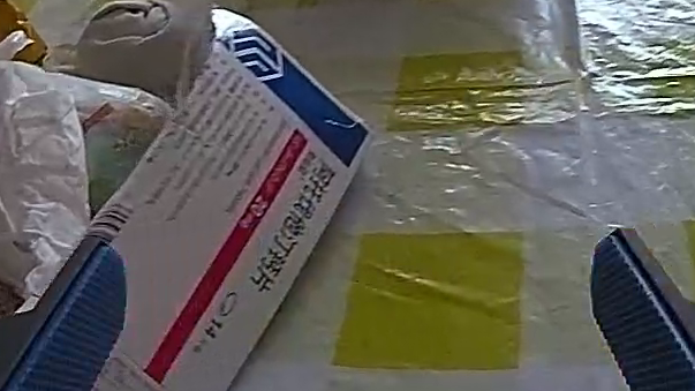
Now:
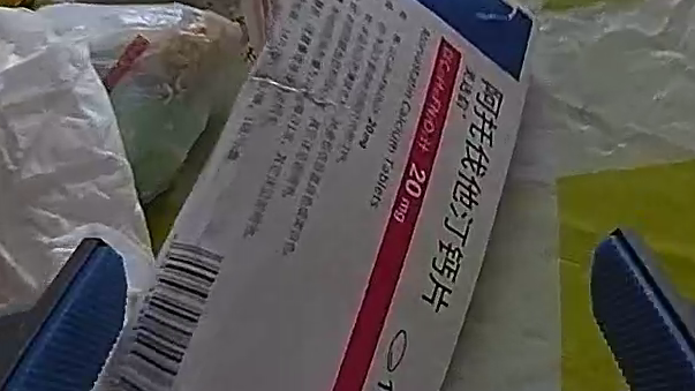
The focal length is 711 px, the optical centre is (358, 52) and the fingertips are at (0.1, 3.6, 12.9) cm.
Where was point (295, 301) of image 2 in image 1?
[167, 250]
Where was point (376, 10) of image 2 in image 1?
[254, 102]
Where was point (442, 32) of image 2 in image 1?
[296, 125]
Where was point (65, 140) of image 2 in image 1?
[51, 148]
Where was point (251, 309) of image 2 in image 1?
[140, 246]
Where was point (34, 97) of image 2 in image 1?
[37, 117]
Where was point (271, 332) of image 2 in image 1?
[150, 263]
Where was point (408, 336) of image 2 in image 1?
[237, 297]
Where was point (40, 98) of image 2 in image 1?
[41, 119]
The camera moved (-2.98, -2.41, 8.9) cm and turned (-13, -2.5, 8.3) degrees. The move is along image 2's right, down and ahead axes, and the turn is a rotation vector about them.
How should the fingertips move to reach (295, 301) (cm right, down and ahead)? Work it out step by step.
Match in image 1: (167, 250)
Lens distortion: noticeable, but triangulation still works here
Corrected for the turn = (167, 250) rotated by (13, 2.5, -8.3) degrees = (224, 105)
Parallax in y = 105 − 301 = -196 px
Pixels from centre = 105 − 52 = 53 px
Depth = (focal length × move down − pixels from centre × move ahead) ÷ parallax = (711 × (-2.41) − 53 × 8.9) ÷ (-196) = (-1713.51 − 471.7) ÷ (-196) = -2185.21 ÷ (-196) = 11.1 cm
Right of the camera ≈ -1.0 cm
Down from the camera ≈ 4.1 cm
From the fingertips = (right, down, depth) − fingertips = (-1.0, 4.1, 11.1) − (0.1, 3.6, 12.9) = (-1.1, 0.5, -1.8) cm
Between the fingers? yes
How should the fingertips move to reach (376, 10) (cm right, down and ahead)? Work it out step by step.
Match in image 1: (254, 102)
Lens distortion: small
Corrected for the turn = (254, 102) rotated by (13, 2.5, -8.3) degrees = (281, -47)
Parallax in x = 281 − 376 = -95 px
Pixels from centre = 281 − 358 = -77 px
Depth = (focal length × move right − pixels from centre × move ahead) ÷ parallax = (711 × (-2.98) − (-77) × 8.9) ÷ (-95) = (-2118.78 − (-685.3)) ÷ (-95) = -1433.48 ÷ (-95) = 15.1 cm
Right of the camera = (x − centre x) × depth ÷ focal length = (376 − 358) × 15.1 ÷ 711 = 0.4 cm
Down from the camera = (y − centre y) × depth ÷ focal length = (10 − 52) × 15.1 ÷ 711 = -0.9 cm
From the fingertips = (right, down, depth) − fingertips = (0.4, -0.9, 15.1) − (0.1, 3.6, 12.9) = (0.3, -4.5, 2.2) cm
Between the fingers? no
